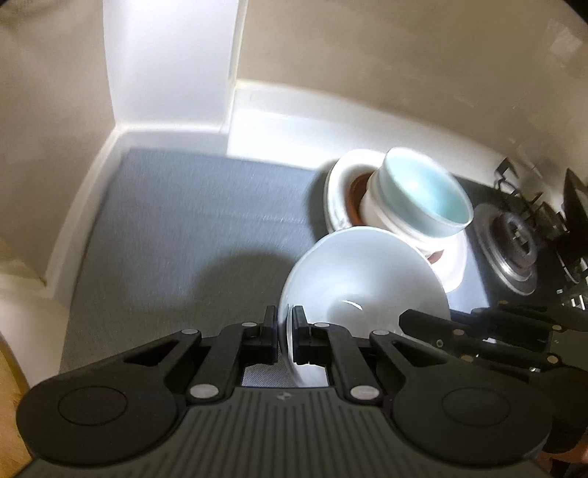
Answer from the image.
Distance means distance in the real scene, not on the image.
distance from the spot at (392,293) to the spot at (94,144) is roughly three hundred fifteen millimetres
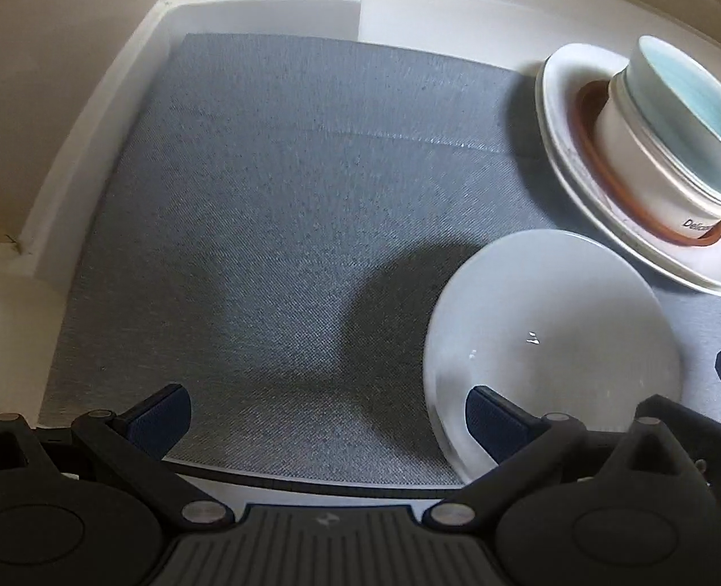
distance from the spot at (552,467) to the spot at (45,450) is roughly one hundred thirteen millimetres
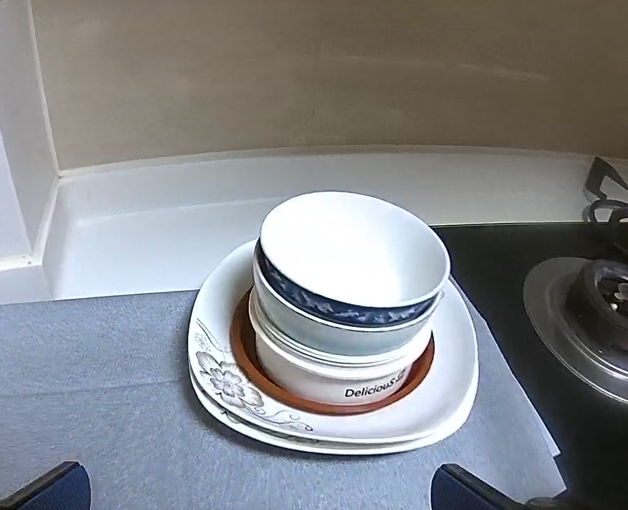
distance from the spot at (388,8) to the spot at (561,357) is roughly three hundred sixty-seven millimetres
